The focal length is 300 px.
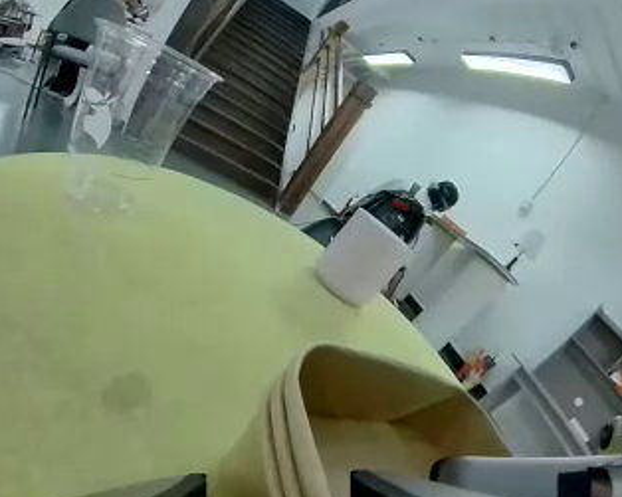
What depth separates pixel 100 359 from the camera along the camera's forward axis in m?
0.103

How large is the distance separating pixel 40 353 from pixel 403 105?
477.9 cm

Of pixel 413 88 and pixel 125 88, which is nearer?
pixel 125 88

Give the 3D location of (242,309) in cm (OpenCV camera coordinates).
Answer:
(-4.8, 4.3, 20.5)

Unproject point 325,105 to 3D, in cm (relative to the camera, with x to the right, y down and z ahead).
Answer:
(16.0, -143.1, 301.8)

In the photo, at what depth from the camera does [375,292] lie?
0.353 m

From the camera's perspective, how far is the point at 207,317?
0.568 ft

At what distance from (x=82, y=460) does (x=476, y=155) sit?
3.402m

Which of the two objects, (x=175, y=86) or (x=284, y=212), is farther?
(x=284, y=212)

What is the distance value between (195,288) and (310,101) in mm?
3850

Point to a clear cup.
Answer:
(145, 94)

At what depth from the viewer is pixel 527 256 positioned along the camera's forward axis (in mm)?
1824

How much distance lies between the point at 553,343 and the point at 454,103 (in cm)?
287.0

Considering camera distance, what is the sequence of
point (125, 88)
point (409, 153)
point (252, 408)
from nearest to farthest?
point (252, 408)
point (125, 88)
point (409, 153)

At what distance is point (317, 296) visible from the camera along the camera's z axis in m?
0.315

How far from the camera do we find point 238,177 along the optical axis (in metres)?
2.578

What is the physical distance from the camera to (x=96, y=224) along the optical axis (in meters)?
0.184

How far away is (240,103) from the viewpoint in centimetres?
296.7
